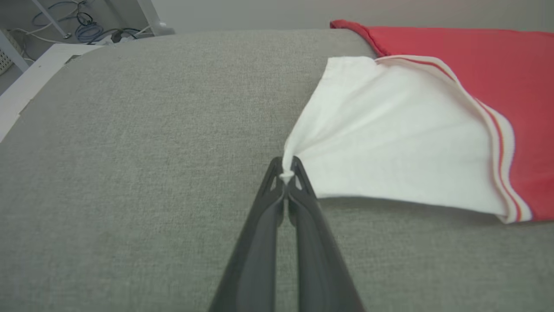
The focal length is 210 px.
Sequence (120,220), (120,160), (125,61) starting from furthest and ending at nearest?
(125,61) > (120,160) > (120,220)

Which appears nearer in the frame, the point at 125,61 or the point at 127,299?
the point at 127,299

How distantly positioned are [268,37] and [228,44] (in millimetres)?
45

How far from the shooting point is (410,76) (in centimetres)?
16.2

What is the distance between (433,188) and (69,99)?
12.50 inches

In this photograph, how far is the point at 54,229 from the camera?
0.13 metres

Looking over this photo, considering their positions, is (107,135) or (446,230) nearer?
(446,230)

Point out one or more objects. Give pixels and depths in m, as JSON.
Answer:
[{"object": "floor", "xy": [115, 13], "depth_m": 0.944}]

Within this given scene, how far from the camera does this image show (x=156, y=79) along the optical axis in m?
0.20

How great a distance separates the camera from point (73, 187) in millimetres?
147

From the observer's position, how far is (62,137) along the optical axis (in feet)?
0.57

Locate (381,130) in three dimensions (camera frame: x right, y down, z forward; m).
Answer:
(0.069, -0.012, 0.139)

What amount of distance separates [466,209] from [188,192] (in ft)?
0.58

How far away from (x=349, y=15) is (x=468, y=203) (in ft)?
1.48

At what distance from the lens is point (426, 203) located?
127 millimetres

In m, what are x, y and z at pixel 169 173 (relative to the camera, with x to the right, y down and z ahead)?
(-0.075, 0.017, 0.148)

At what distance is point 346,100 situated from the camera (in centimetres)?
15.3

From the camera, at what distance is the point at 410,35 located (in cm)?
23.2
